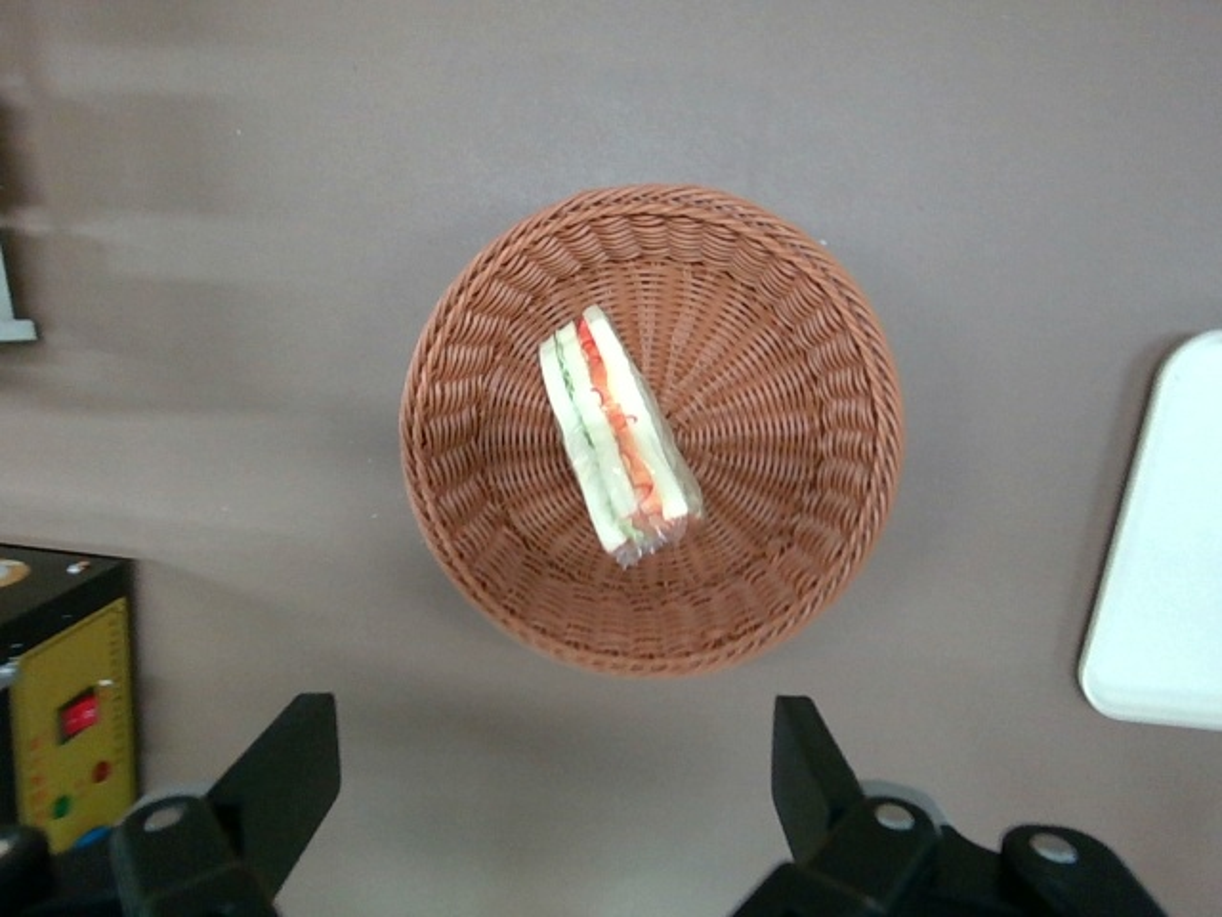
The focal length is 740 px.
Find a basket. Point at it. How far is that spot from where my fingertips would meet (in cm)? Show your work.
Where the fingertips would meet: pixel (561, 706), depth ≈ 16.3 cm
Basket: pixel (802, 308), depth ≈ 43.4 cm
Ahead = object depth − fingertip depth = 43.4 − 16.3 = 27.1 cm
Right of the fingertips ≈ 12.2 cm
Down from the fingertips ≈ -14.6 cm
Distance = √(ahead² + right² + down²) = √(27.1² + 12.2² + (-14.6)²) = 33.1 cm
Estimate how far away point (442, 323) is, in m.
0.419
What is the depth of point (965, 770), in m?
0.535
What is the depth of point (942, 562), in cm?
50.1
